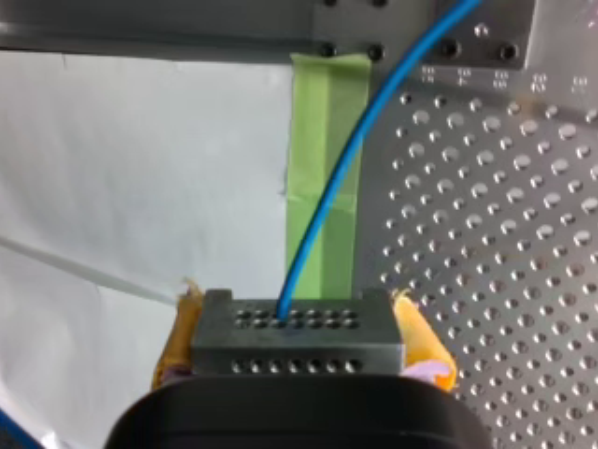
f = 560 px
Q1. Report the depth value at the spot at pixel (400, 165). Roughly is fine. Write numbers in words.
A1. thirty-six centimetres

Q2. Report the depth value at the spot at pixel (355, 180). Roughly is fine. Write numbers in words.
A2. thirty-seven centimetres

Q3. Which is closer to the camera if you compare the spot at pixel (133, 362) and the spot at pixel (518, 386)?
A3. the spot at pixel (518, 386)

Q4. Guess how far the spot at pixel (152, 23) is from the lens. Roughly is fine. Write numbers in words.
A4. thirty-nine centimetres

